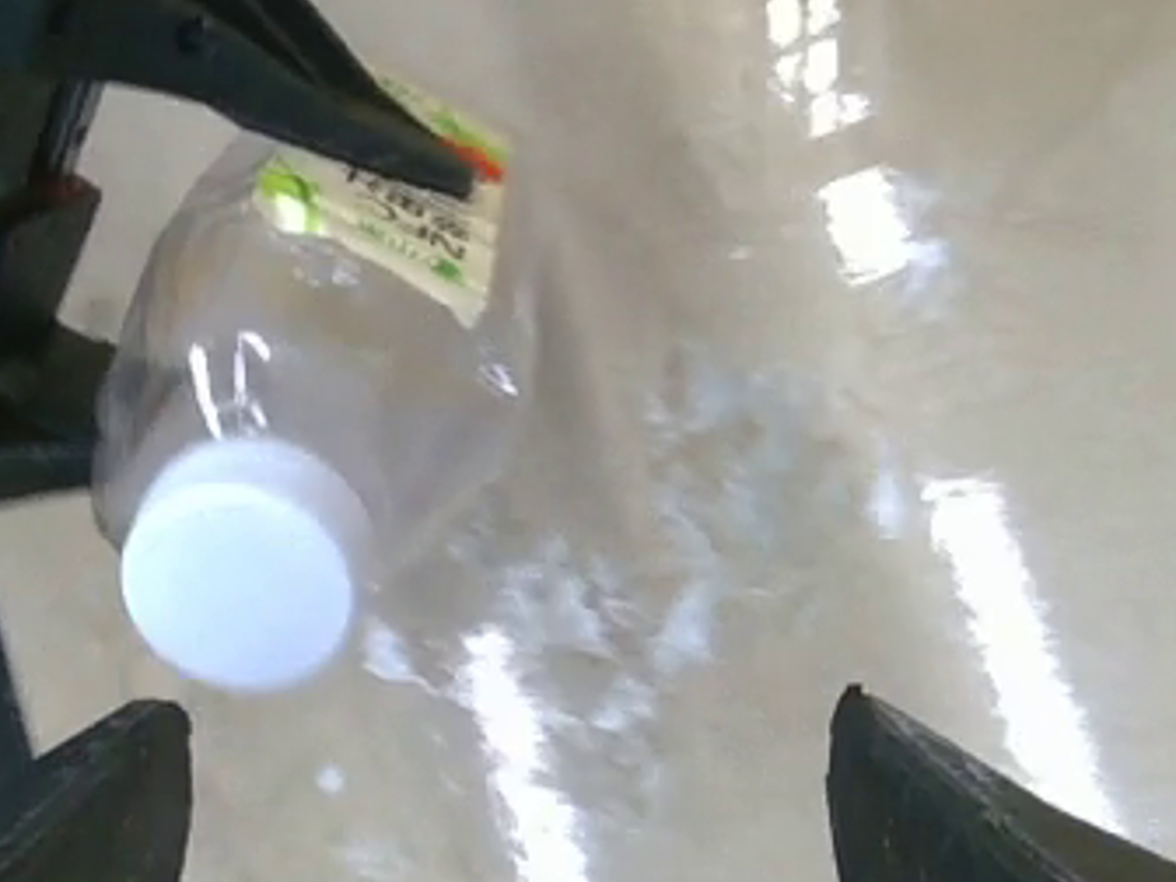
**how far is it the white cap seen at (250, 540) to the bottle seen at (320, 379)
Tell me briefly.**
Roughly 4.4 cm in a straight line.

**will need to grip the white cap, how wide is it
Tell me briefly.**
3.7 cm

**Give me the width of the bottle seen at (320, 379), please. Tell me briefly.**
The bottle seen at (320, 379): about 7.9 cm.

